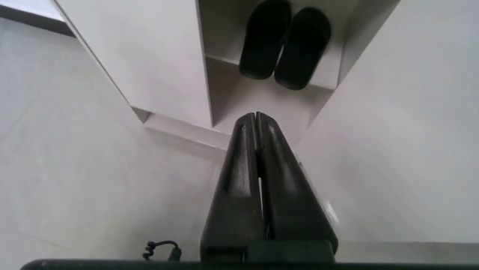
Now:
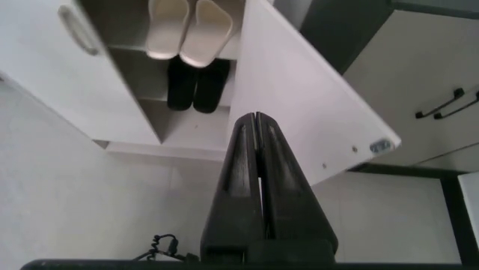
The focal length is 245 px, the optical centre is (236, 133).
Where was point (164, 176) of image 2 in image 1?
[205, 170]
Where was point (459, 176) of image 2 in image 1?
out of view
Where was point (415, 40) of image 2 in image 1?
out of view
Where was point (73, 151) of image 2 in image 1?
[110, 119]
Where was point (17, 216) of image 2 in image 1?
[34, 178]
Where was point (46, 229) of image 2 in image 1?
[59, 202]
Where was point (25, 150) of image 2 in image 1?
[61, 108]
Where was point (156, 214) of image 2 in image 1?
[186, 216]
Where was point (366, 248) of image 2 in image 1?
out of view
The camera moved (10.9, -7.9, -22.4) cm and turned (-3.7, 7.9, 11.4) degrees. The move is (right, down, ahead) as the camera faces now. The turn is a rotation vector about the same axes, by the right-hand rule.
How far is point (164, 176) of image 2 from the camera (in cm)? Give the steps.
In image 1: (205, 170)
Lens distortion: small
Without the rotation = (205, 170) rotated by (3.7, -7.9, -11.4) degrees = (177, 164)
Disparity in x = 177 − 164 = 13 px
Pixels from centre = 177 − 236 = -59 px
Depth = (focal length × move right − pixels from centre × move ahead) / disparity = (245 × 10.9 − (-59) × (-22.4)) / 13 = (2670.5 − 1321.6) / 13 = 1348.9 / 13 = 103.8 cm
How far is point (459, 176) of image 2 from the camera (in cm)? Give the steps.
In image 1: out of view, so can't triangulate
Depth ≈ 103.0 cm
